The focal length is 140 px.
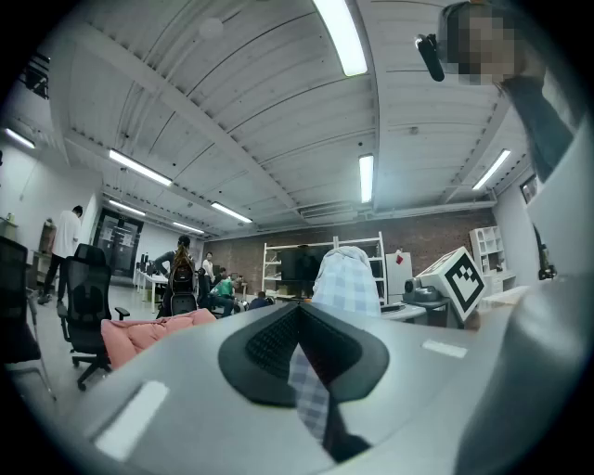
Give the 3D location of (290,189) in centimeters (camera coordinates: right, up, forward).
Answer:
(-16.2, 106.0, 316.4)

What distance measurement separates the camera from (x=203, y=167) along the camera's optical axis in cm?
229.0

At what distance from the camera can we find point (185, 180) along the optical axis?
2568 mm

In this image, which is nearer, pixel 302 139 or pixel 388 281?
pixel 302 139

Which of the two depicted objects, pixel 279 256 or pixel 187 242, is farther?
pixel 279 256

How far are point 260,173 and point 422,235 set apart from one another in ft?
14.420

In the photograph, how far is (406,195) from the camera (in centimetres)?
301.3

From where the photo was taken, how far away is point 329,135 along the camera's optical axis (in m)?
1.778

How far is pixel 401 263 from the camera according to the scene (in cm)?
267.2

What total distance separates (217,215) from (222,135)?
3.402 m

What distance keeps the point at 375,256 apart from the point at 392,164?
2173mm

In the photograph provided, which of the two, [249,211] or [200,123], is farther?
[249,211]

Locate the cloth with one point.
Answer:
[310,394]

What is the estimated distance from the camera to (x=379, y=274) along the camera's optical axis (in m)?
3.055

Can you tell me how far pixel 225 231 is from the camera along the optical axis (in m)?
5.741

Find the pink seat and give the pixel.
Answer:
[148, 331]

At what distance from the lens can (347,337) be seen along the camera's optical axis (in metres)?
0.063

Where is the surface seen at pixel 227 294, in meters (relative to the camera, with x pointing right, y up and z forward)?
(-1.553, -1.339, 2.825)

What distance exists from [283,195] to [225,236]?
4088 millimetres
